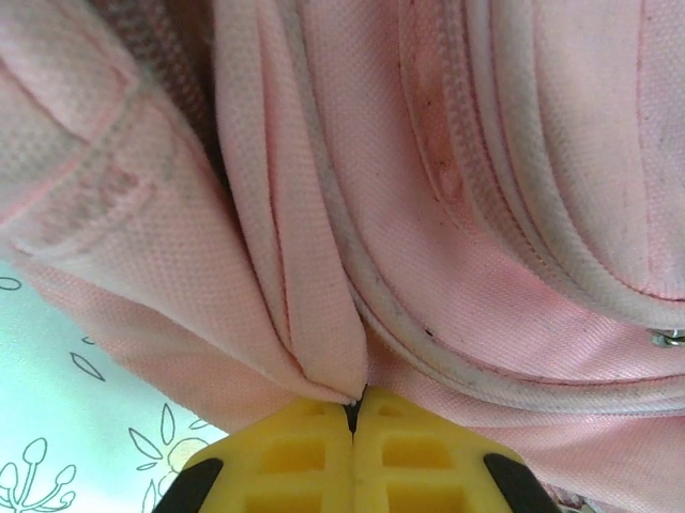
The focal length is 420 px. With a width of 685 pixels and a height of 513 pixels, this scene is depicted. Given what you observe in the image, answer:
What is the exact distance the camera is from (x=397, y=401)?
8.3cm

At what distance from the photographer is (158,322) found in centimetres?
7.0

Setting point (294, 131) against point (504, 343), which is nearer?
point (294, 131)

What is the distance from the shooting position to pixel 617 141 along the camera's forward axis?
71 millimetres

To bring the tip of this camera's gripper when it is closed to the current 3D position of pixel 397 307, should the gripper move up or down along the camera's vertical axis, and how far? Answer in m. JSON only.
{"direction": "up", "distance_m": 0.026}

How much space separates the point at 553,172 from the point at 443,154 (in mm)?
18

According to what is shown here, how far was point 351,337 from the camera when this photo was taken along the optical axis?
6.8 centimetres

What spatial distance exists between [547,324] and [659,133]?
4.0 centimetres

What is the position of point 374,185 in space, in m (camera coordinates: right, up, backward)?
(0.004, 0.011, -0.065)

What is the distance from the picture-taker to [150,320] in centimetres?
7.0

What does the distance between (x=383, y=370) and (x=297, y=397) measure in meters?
0.02

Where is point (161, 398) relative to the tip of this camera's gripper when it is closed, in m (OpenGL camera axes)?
(-0.046, 0.001, -0.005)

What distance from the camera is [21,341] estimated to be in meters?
0.09

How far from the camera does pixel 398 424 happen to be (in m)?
0.07

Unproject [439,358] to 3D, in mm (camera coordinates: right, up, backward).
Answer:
(17, -19, -77)

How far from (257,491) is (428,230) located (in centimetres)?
4.8

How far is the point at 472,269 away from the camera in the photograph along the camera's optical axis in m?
0.08

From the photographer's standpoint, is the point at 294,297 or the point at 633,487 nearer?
the point at 294,297

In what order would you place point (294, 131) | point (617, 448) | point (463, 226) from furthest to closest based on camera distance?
point (617, 448) > point (463, 226) > point (294, 131)

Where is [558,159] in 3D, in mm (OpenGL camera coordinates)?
(34, 16, -67)

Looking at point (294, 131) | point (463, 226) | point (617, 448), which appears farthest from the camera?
point (617, 448)

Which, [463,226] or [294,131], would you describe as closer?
[294,131]

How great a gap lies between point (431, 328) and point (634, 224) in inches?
1.67

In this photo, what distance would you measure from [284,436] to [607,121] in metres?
0.08

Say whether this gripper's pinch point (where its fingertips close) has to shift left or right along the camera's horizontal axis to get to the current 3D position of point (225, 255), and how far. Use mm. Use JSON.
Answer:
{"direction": "left", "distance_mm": 18}

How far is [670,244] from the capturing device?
0.264 feet

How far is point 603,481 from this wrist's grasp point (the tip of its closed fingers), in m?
0.07
